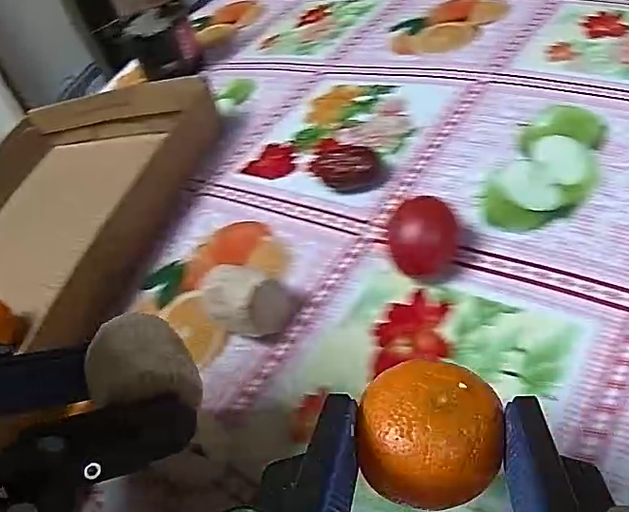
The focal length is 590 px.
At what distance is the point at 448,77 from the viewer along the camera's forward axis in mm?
322

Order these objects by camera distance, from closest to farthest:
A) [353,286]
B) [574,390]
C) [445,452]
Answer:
1. [445,452]
2. [574,390]
3. [353,286]

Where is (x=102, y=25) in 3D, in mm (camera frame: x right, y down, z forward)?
(-780, -799, 1865)

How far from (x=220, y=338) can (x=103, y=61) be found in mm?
2014

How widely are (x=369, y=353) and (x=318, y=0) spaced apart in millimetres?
385

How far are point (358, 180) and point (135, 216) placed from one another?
0.12 meters

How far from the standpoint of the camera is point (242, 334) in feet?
0.81

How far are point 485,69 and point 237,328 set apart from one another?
0.20 metres

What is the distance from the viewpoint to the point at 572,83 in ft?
0.91

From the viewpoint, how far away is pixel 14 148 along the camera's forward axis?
435 mm

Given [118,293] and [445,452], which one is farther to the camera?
[118,293]

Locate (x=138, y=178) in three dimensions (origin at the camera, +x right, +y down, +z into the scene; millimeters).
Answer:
(-95, -41, 301)

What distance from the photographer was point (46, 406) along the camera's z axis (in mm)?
175

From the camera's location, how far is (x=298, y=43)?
437mm

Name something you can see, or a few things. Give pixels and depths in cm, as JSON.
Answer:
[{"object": "mandarin", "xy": [429, 449], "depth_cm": 10.7}]

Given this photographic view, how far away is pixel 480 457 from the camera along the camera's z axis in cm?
10.6

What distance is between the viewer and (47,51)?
209.0 centimetres

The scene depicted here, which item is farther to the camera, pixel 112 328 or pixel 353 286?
pixel 353 286
